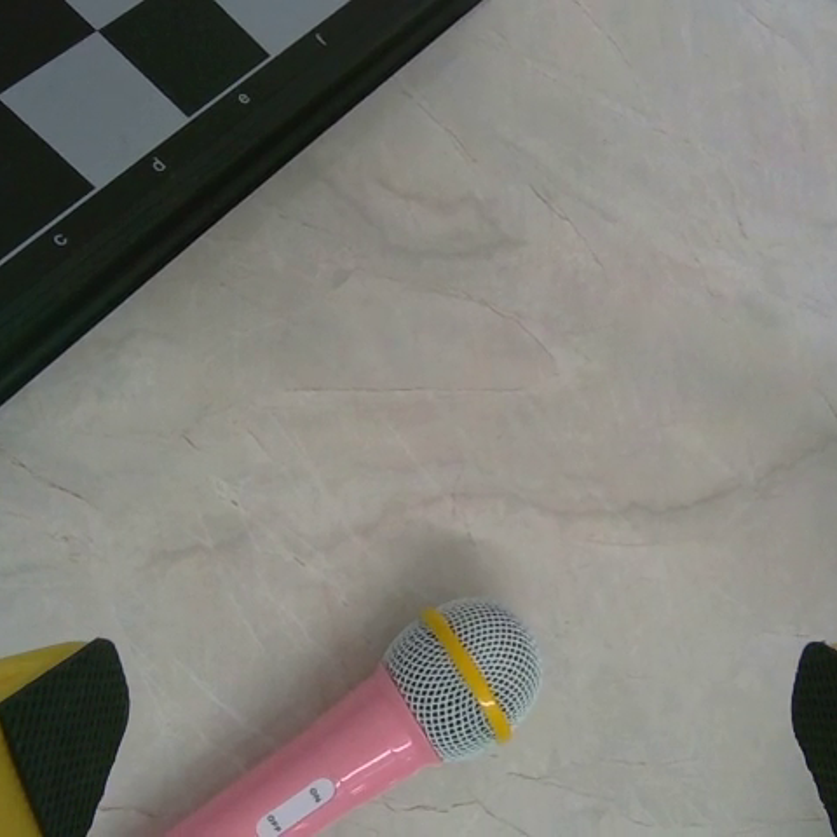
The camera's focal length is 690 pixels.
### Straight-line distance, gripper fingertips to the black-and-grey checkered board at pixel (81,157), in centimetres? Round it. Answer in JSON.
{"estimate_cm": 21}

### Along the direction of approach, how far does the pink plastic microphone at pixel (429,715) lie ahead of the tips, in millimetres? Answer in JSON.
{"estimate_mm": 87}

